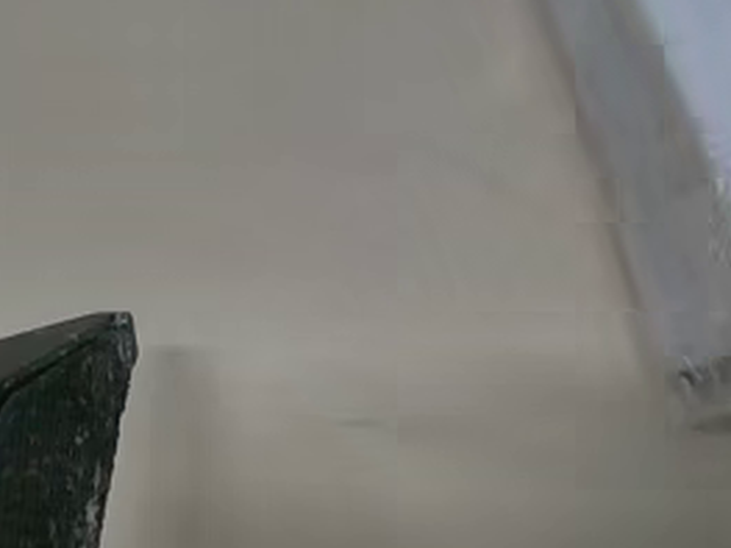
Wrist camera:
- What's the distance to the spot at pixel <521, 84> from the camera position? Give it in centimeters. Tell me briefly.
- Maybe 11.9 centimetres.
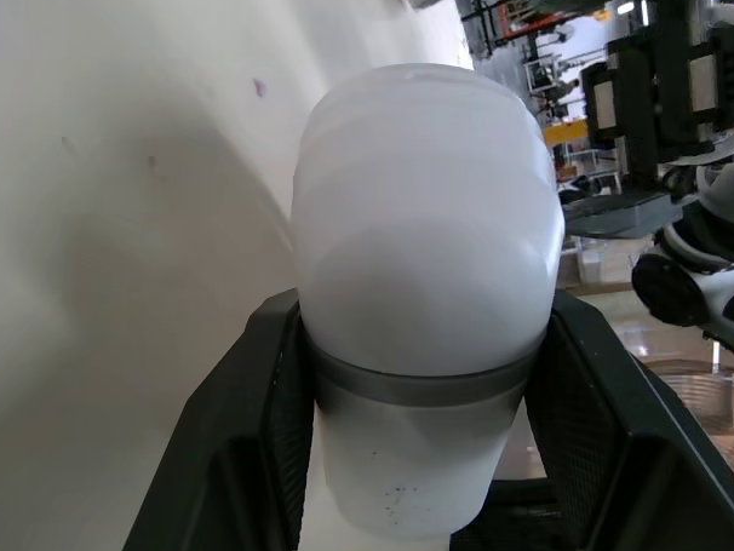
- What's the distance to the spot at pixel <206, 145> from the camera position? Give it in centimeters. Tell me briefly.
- Maybe 11.8 centimetres.
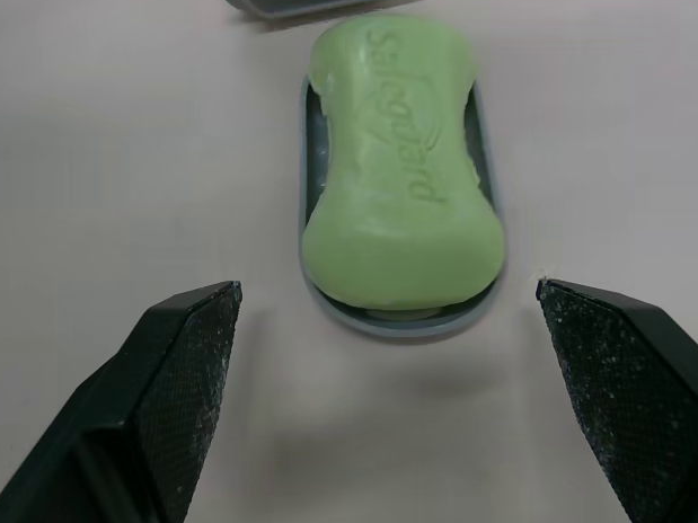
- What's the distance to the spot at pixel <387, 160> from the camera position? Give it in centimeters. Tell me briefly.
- Maybe 10.3 centimetres.
